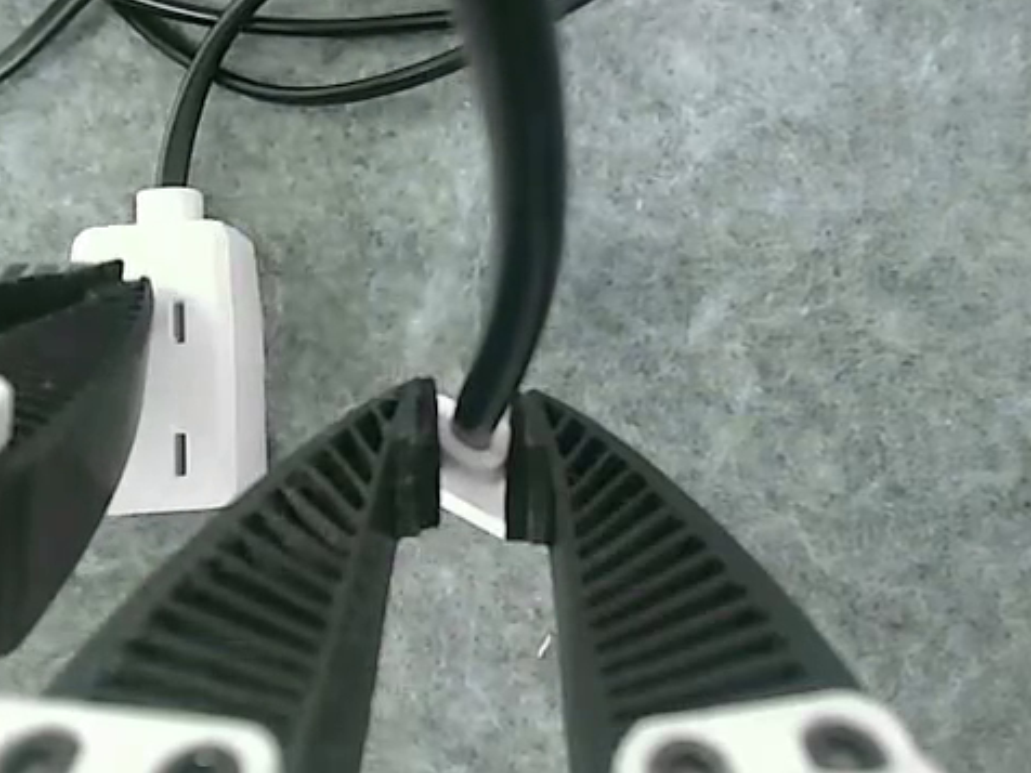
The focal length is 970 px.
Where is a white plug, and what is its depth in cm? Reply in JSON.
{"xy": [200, 449], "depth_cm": 16.2}
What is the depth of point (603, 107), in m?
0.18
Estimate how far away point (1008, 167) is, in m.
0.18
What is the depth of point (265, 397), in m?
0.18
